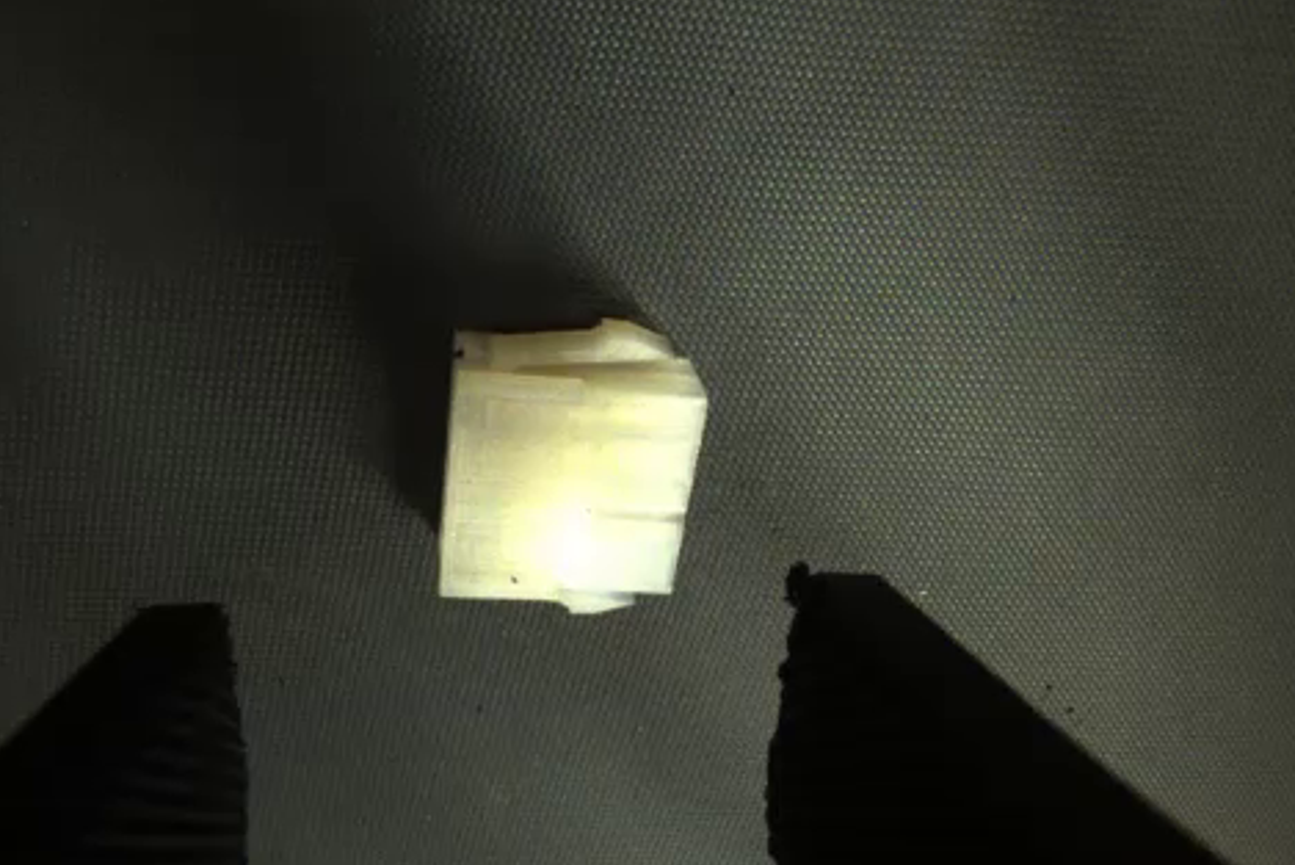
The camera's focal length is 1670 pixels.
Can you estimate how wide the terminal actually is in cm? Answer: Close to 2.4 cm.
Please report the distance between the lens and the terminal. Answer in cm. Answer: The terminal sits about 15.7 cm away.
